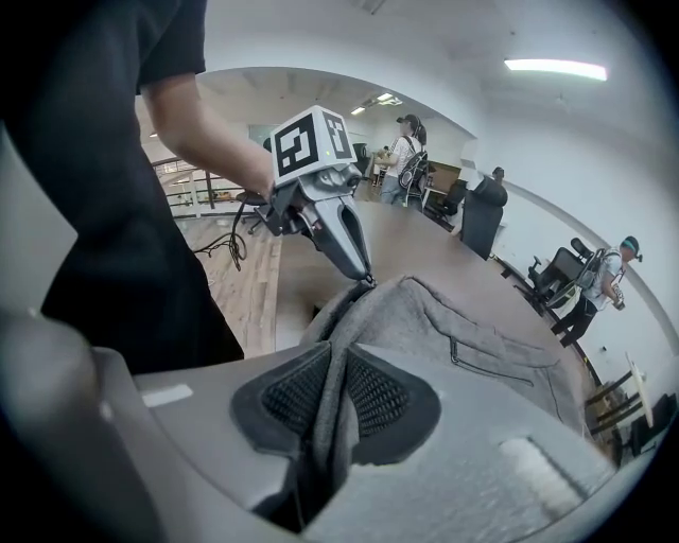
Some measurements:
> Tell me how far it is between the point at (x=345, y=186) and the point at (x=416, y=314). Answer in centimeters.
18.2 cm.
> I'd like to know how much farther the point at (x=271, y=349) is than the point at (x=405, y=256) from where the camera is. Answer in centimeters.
40.5 cm.
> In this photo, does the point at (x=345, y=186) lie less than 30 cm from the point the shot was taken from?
Yes.
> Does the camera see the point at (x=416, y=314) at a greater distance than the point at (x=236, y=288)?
No.
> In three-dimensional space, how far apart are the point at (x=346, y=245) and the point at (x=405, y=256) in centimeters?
33.5 cm.
